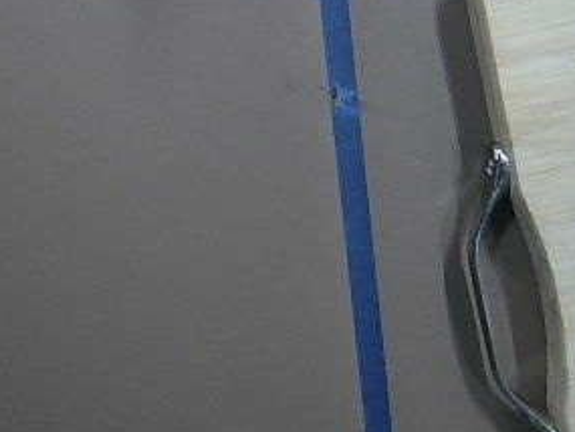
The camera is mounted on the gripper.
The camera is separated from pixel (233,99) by 13.1 inches.
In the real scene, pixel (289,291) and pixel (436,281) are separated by 2.1 inches, point to point.
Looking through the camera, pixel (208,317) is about 13.6 inches away.
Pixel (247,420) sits 13.8 inches from the camera.
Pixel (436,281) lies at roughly 13.7 inches from the camera.
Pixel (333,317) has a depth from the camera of 13.7 inches.
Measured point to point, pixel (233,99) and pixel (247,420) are 4.6 inches apart.
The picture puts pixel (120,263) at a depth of 13.3 inches.
